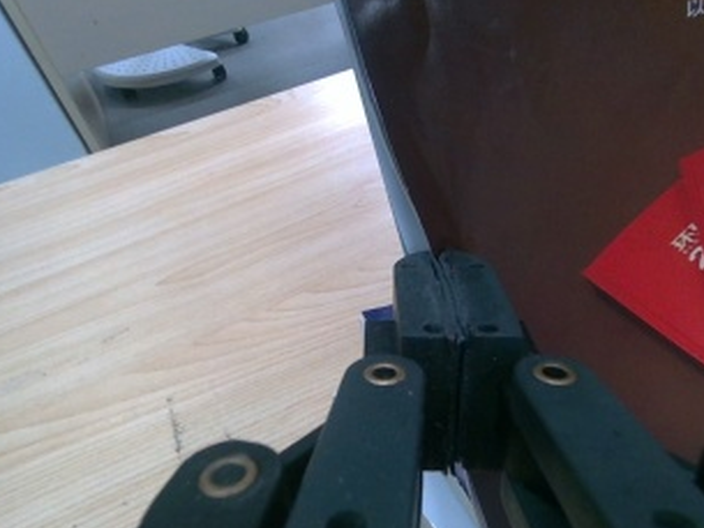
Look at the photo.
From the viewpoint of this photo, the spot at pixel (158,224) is 332 mm away.
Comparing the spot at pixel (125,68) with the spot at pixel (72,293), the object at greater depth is the spot at pixel (125,68).
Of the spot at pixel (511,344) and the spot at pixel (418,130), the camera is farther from the spot at pixel (418,130).
